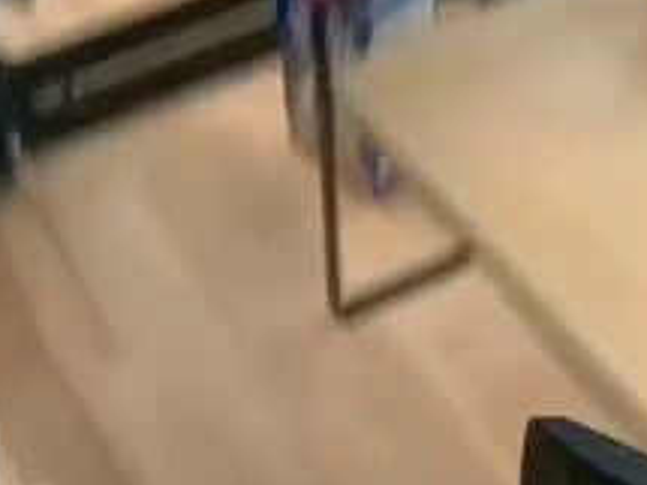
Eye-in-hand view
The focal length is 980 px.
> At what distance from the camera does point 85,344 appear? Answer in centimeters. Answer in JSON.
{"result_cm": 48}
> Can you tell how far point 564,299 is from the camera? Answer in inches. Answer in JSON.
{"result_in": 12}
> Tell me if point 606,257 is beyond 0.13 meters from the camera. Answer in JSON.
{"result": true}
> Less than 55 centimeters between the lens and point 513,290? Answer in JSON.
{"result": true}
